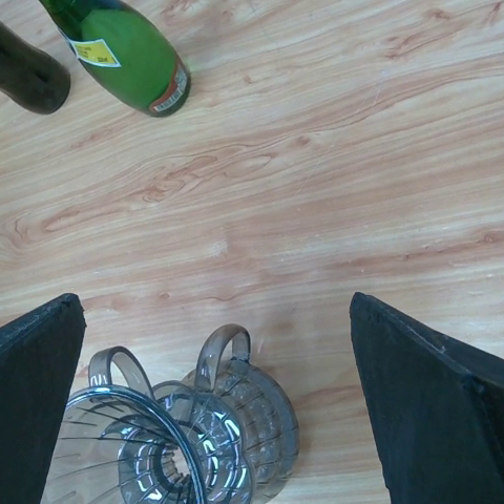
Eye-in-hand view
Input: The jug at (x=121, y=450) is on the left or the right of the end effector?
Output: left
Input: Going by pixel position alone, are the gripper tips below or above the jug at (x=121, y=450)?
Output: above
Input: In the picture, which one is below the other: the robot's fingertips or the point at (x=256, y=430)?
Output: the point at (x=256, y=430)
